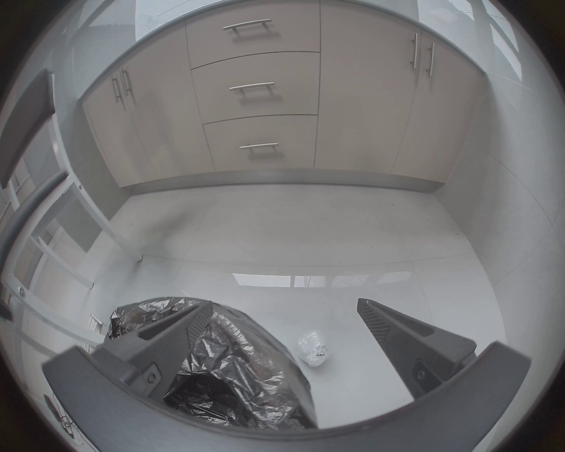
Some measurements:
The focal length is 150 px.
Can you measure pixel <220, 110> to pixel <355, 272>, in cm?

73.5 centimeters

Guess how far pixel <271, 177> is from the lens. I need it in cm.

74.7 centimeters

depth of pixel <323, 96>
I need it in cm.

41.8 centimeters

From the viewpoint of this shot, is pixel <372, 268> under 100 centimeters away? Reply YES or NO.

YES

Find the distance between pixel <174, 287> and the camera. I need it in cm.

40.1 centimeters

